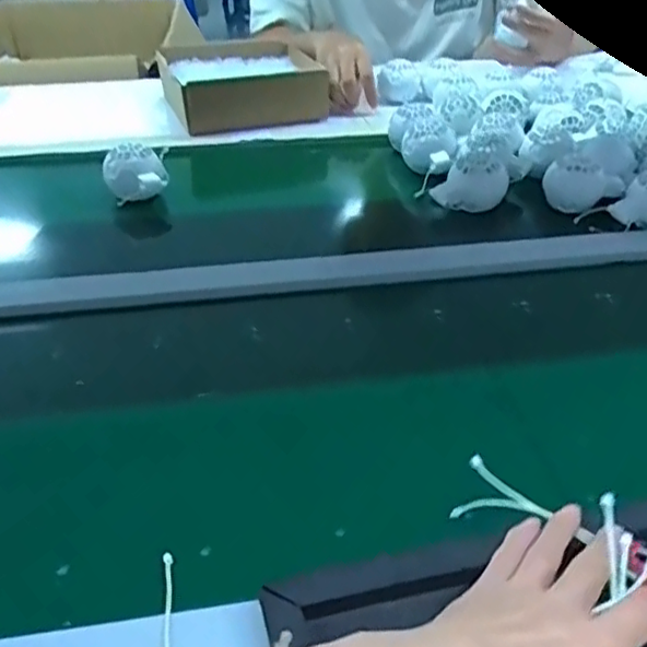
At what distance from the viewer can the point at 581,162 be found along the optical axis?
71.5 cm

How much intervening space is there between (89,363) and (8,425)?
168 mm

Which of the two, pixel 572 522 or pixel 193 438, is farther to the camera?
pixel 193 438

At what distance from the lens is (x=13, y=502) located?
829 mm

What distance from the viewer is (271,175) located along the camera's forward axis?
92.8 centimetres

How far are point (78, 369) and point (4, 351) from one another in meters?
0.066

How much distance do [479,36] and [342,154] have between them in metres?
0.450

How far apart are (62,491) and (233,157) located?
18.17 inches

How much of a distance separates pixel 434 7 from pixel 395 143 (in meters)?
0.466

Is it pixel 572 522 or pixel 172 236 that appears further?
pixel 172 236

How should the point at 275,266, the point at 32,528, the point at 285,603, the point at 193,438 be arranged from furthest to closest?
the point at 32,528
the point at 193,438
the point at 275,266
the point at 285,603

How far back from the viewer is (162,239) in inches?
30.23

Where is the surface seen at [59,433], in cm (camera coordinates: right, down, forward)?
(-28.4, 11.8, 73.8)

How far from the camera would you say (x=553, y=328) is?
1.836 ft

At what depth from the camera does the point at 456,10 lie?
1158 mm

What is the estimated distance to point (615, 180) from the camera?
2.369 feet

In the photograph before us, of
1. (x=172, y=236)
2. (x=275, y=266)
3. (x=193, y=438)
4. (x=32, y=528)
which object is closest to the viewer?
(x=275, y=266)

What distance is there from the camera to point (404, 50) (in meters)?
1.180

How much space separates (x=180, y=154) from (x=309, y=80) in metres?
0.205

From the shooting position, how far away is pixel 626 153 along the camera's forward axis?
2.464 feet

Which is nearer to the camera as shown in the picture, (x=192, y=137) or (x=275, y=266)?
(x=275, y=266)

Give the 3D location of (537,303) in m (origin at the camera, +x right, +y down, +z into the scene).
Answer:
(0.183, -0.017, 0.587)

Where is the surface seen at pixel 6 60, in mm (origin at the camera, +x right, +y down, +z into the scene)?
(-580, -480, 1251)
